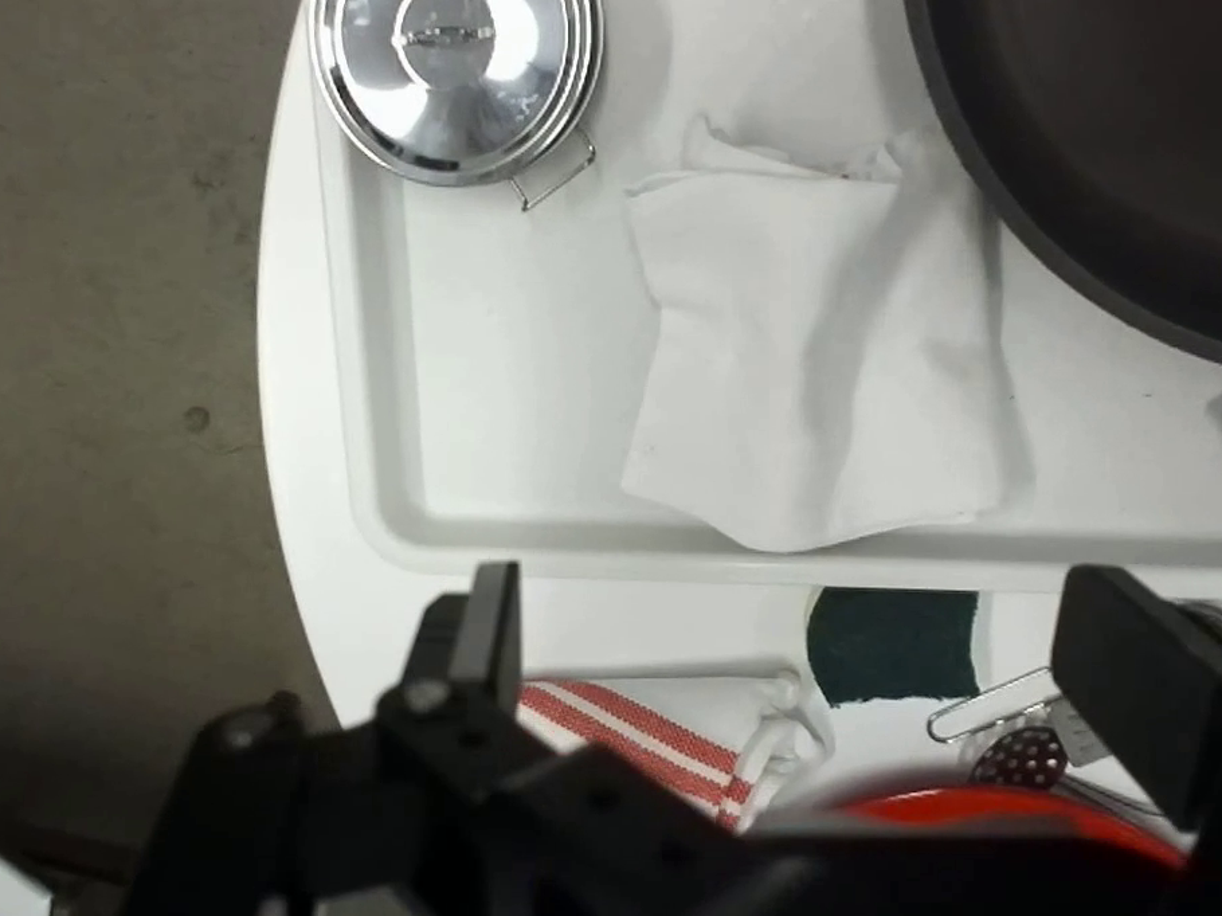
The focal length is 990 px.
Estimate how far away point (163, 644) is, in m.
1.39
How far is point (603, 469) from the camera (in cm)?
42.5
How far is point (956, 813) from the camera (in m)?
0.42
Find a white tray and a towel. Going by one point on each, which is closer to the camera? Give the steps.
White tray: pixel (493, 304), depth ≈ 41.3 cm
Towel: pixel (827, 421), depth ≈ 37.1 cm
Comparison: 37.1 < 41.3
Closer to the camera: towel
